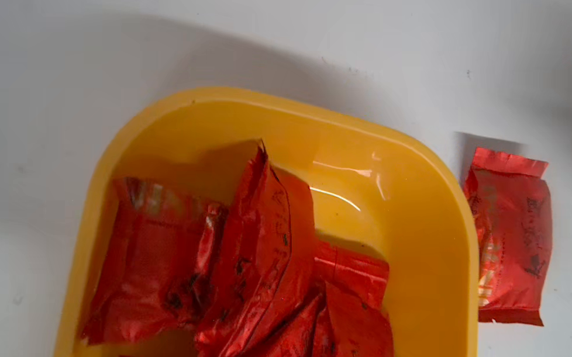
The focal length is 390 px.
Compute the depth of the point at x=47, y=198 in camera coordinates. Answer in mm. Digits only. 186
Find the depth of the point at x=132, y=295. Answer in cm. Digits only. 13.5
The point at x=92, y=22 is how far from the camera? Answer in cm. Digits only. 20.8
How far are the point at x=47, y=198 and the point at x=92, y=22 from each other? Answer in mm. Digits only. 88
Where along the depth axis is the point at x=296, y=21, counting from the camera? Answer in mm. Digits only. 246
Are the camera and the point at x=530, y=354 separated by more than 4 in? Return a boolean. true
